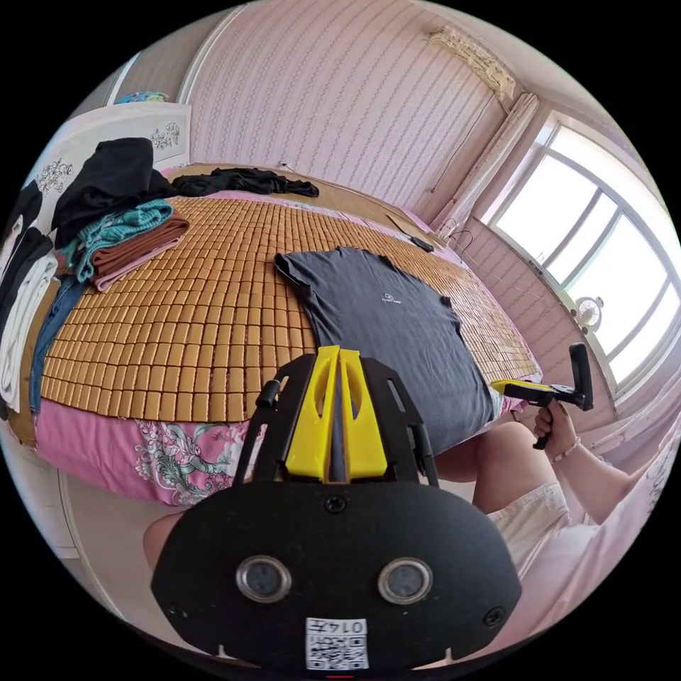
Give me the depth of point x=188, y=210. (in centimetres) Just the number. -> 52.9
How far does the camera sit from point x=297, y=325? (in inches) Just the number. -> 15.9
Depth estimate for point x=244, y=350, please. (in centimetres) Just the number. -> 32.9
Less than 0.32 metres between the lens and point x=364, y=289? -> no
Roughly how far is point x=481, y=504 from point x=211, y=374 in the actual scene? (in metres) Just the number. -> 0.657
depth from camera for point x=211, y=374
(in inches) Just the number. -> 11.2
